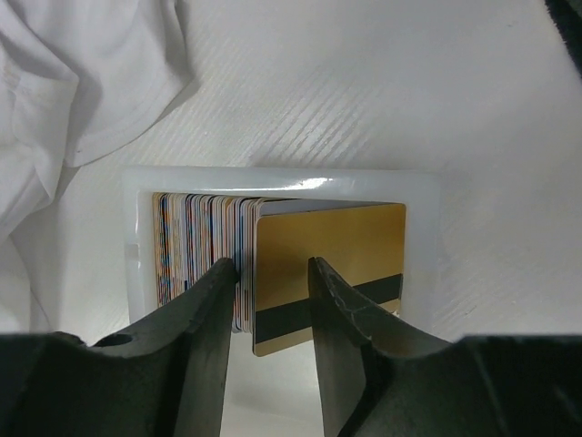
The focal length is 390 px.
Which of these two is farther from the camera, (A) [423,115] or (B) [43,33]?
(B) [43,33]

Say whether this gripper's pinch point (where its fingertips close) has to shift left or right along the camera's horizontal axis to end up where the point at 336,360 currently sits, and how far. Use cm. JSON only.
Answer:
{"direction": "right", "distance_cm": 1.8}

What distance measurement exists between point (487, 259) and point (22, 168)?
28.5 centimetres

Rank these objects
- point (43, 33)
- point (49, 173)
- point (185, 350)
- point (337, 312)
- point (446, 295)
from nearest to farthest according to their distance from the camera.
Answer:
point (185, 350), point (337, 312), point (446, 295), point (43, 33), point (49, 173)

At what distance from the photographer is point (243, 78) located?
21.3 centimetres

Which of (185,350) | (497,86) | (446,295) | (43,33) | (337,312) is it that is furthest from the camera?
(43,33)

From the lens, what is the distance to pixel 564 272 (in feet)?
0.60

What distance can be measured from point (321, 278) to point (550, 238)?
0.416 feet

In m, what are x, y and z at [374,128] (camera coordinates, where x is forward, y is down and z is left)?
(0.198, -0.045, -0.041)

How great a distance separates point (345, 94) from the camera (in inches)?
7.84

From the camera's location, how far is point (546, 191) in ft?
0.59

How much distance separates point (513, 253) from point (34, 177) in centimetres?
28.5

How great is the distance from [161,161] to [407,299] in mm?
161

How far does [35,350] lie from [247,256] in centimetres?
11.1

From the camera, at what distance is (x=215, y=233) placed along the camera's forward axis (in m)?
0.15

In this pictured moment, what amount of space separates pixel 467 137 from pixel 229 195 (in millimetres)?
116

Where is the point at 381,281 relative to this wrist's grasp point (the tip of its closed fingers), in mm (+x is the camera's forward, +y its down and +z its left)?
(32, 12, -49)

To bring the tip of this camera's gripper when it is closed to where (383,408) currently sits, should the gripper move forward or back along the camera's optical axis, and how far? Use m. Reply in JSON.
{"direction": "back", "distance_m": 0.092}

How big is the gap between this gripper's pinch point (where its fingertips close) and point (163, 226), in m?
0.05

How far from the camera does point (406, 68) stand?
18.9cm

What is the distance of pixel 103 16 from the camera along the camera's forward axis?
21.5 centimetres

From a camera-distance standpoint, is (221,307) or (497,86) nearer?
(221,307)

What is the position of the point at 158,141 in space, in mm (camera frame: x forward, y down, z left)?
(235, -47, 80)

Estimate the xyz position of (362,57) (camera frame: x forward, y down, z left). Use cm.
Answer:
(19.4, -7.9, -3.5)

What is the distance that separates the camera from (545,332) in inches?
7.48

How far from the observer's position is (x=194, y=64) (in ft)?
0.72
